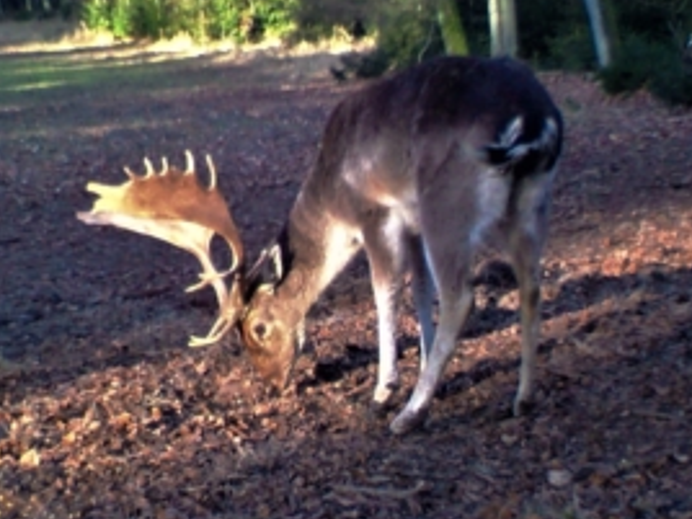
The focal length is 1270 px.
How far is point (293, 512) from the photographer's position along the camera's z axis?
5415 millimetres

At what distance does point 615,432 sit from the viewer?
610 centimetres

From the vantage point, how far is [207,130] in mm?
21603

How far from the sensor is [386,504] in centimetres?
543

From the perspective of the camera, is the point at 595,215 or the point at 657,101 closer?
the point at 595,215

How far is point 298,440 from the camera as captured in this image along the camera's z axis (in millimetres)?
6437

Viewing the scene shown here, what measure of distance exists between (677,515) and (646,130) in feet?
42.7

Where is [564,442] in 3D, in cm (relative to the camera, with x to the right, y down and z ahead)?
(104, 87, 606)

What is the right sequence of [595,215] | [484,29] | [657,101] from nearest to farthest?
[595,215] → [657,101] → [484,29]

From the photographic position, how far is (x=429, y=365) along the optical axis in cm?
651

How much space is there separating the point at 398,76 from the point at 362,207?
0.76m

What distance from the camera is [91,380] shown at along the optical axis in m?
7.60

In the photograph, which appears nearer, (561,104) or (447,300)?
(447,300)

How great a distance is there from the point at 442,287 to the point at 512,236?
1.49 feet

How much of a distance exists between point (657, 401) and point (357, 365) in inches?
82.1

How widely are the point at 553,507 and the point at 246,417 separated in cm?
218

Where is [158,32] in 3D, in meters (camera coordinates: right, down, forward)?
(-7.87, -9.55, 52.88)

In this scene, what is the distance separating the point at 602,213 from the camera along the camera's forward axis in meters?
12.1

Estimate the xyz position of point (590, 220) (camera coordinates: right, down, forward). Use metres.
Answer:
(2.27, -0.36, 11.81)

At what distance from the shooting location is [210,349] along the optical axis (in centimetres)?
830

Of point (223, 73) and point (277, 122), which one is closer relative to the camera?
point (277, 122)

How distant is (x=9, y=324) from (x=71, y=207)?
506cm

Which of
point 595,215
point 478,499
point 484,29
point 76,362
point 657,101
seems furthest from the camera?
point 484,29
